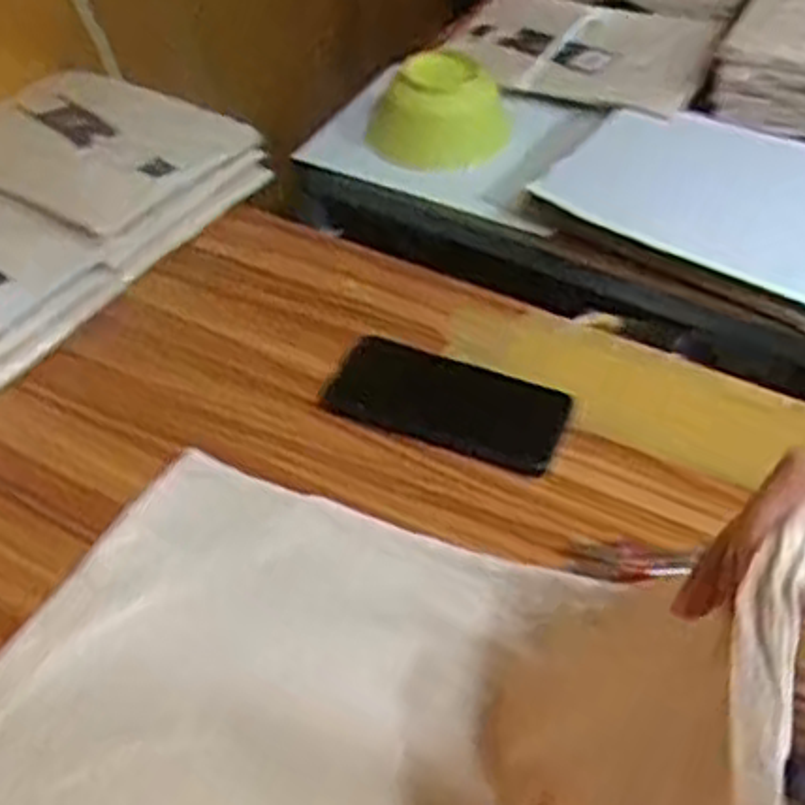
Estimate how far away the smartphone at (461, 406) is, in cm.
78.1
